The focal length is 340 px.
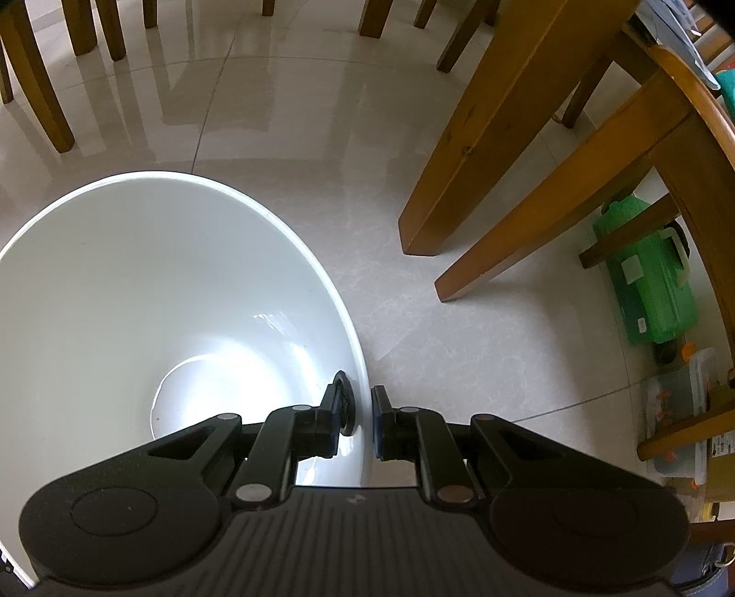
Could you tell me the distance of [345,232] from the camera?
447mm

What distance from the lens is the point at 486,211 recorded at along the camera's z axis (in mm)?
529

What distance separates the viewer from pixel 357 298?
1.384 ft

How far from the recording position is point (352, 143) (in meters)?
0.504

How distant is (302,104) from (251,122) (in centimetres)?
10.1

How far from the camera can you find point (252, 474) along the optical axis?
0.188ft

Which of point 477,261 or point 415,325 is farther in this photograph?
point 415,325

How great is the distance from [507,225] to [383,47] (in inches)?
26.25

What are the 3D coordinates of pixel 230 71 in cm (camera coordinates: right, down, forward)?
(-28.1, -47.7, 50.7)

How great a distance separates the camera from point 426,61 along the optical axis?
670 millimetres

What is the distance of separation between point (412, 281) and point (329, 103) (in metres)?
0.369

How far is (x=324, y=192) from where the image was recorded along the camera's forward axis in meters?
0.459

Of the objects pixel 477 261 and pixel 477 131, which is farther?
pixel 477 261

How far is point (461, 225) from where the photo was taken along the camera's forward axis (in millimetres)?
503

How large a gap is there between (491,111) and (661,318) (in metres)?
0.554

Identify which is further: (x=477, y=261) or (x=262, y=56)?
(x=262, y=56)

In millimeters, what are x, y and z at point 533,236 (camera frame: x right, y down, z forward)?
(149, -69, 283)
